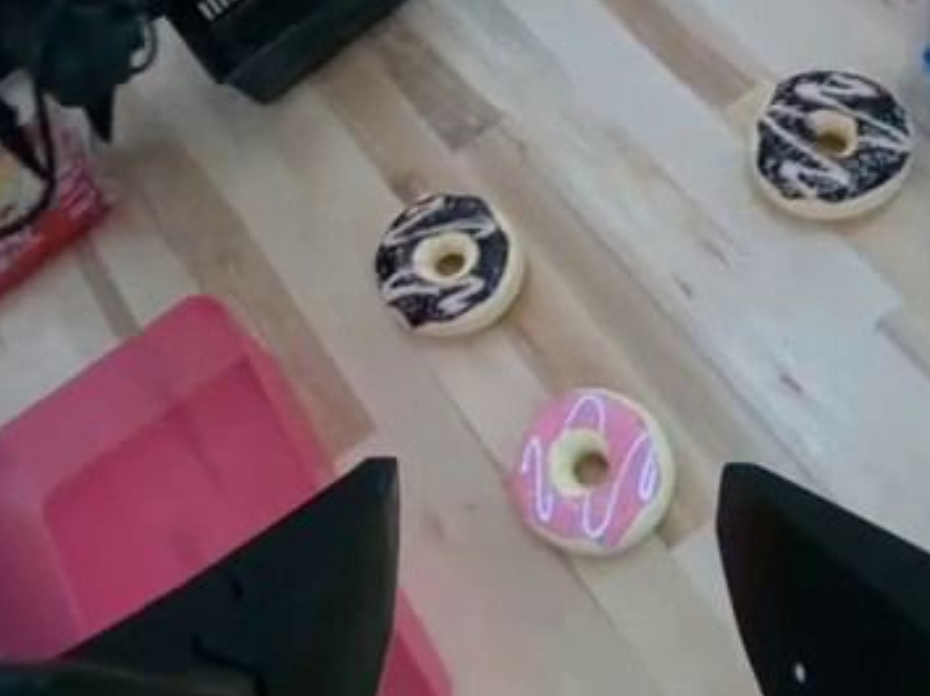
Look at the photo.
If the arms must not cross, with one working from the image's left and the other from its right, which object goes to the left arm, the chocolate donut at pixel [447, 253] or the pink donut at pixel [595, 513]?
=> the chocolate donut
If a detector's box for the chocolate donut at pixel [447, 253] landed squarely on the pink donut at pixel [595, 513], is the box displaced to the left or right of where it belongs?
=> right
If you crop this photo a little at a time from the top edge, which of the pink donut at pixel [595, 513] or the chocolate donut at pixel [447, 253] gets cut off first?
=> the chocolate donut
